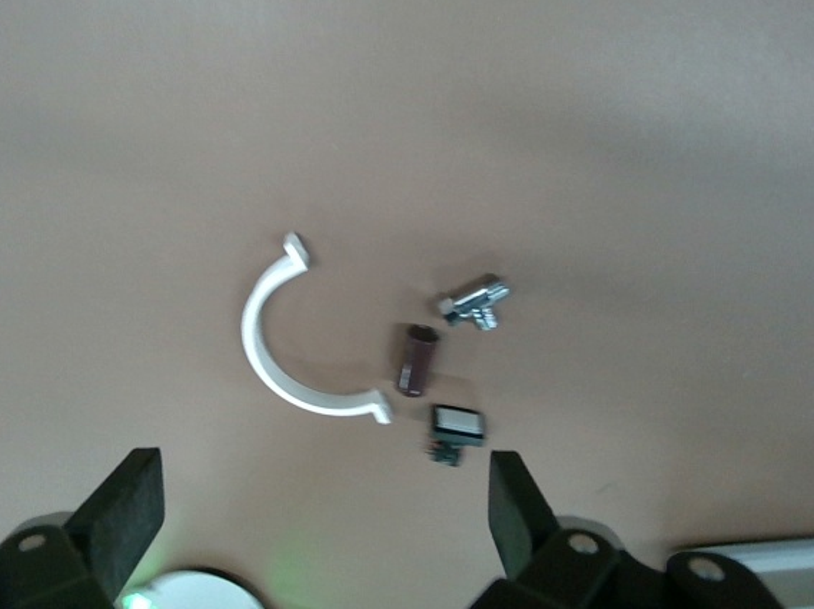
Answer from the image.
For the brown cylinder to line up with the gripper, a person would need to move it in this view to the left.
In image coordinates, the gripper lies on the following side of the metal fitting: left.
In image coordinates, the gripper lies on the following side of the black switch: left.
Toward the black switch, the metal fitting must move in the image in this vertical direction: down.
